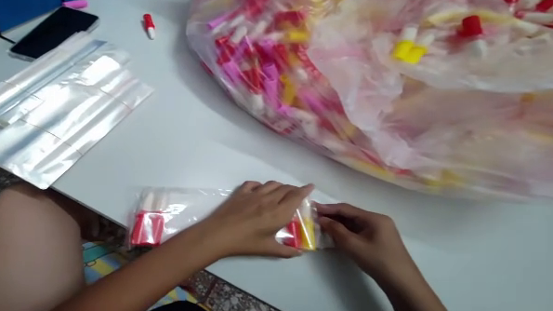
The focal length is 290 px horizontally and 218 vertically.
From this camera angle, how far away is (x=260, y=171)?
0.415 metres

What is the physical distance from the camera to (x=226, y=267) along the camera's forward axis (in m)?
0.345

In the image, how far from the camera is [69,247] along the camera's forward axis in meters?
0.320

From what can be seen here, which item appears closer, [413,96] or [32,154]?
[32,154]

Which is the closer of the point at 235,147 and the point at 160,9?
the point at 235,147

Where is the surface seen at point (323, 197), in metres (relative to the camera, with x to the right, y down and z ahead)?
(0.055, 0.072, 0.437)

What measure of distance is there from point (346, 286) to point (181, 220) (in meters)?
0.208

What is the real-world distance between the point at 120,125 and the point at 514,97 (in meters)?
0.424

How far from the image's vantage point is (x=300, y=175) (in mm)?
443

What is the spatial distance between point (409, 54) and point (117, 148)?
37.1cm

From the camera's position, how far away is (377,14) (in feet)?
1.300

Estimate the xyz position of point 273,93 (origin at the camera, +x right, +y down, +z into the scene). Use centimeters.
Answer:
(-0.4, -10.6, 38.9)

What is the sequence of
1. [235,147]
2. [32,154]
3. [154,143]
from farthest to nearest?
[235,147]
[154,143]
[32,154]

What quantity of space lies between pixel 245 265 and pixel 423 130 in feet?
0.951

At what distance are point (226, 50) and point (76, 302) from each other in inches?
15.65

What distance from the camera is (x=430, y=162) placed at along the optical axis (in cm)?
38.6

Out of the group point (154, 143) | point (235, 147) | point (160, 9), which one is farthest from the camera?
point (160, 9)

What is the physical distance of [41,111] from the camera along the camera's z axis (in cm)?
28.8

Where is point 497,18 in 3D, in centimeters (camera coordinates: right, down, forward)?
(24.6, -21.5, 42.3)

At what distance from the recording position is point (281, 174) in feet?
1.401

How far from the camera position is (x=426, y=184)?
428 mm

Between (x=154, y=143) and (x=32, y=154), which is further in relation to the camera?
(x=154, y=143)

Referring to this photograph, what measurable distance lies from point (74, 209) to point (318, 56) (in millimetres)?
398
